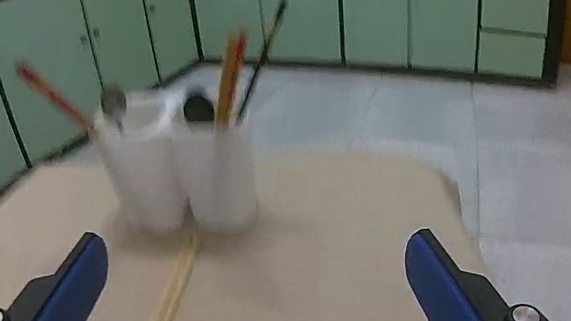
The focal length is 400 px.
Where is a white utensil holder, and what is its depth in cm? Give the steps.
Location: (214, 160)
Edge pixels: (178, 173), (255, 169)
Size in the image = √((255 − 178)² + (173 − 169)²) = 77 px
Real size ≈ 7.0 cm
Depth = focal length × real size / size in the image = 400 × 7.0 / 77 = 36.4 cm
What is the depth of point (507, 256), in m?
0.859
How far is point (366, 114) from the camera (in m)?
1.685
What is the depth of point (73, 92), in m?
1.621
